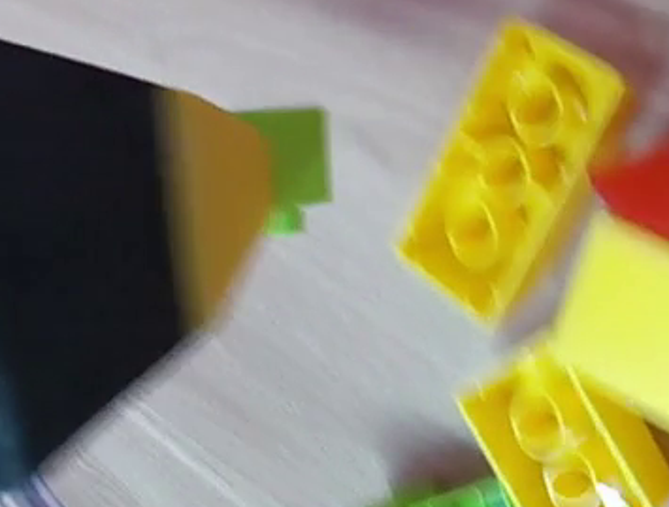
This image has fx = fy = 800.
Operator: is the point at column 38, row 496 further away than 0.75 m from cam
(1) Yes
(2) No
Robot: 2
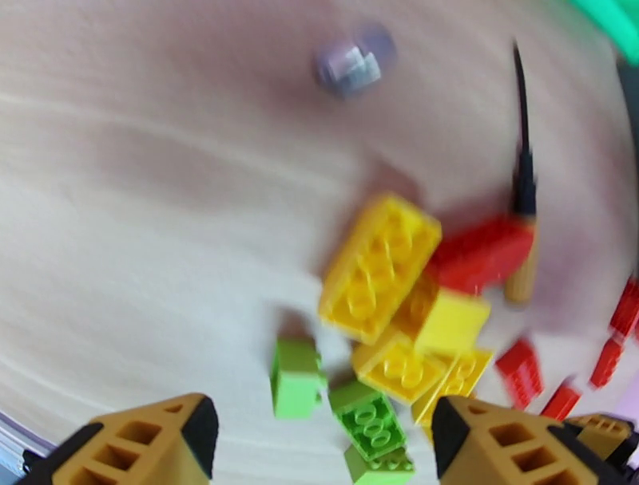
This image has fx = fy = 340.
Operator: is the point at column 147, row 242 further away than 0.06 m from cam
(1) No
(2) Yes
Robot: 2
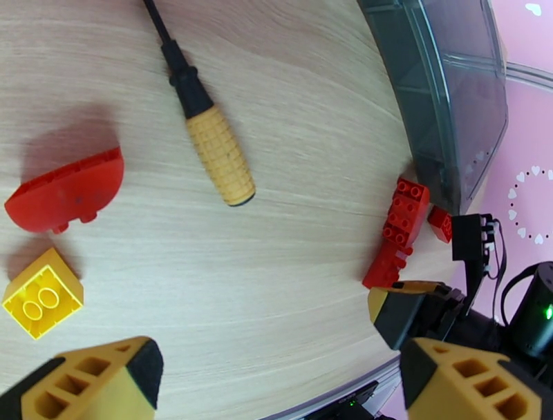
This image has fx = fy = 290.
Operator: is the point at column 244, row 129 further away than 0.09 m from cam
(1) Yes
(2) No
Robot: 1
